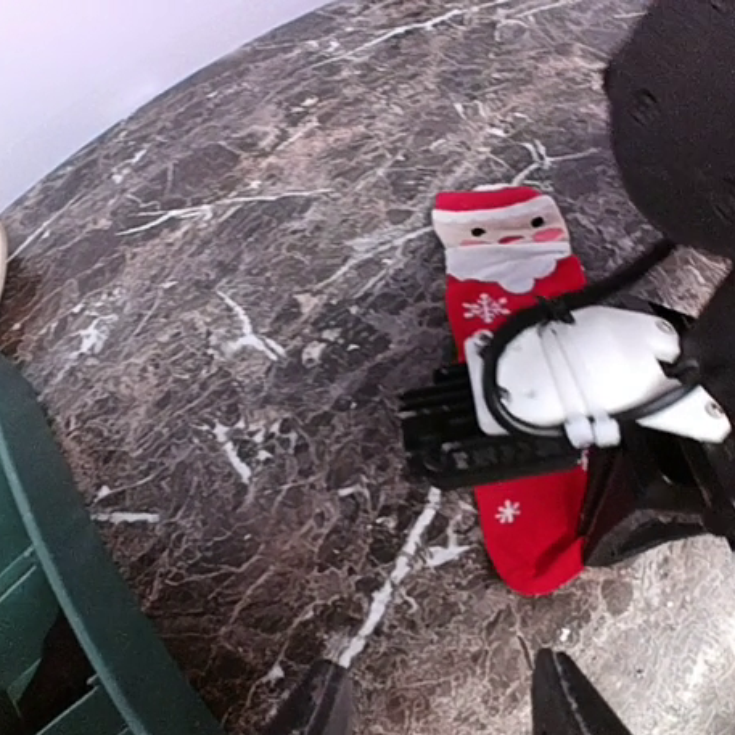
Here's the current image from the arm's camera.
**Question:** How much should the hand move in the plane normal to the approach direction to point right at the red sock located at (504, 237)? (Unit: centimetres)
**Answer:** 4.1 cm right, 4.0 cm up.

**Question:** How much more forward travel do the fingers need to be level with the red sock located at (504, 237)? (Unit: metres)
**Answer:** 0.266 m.

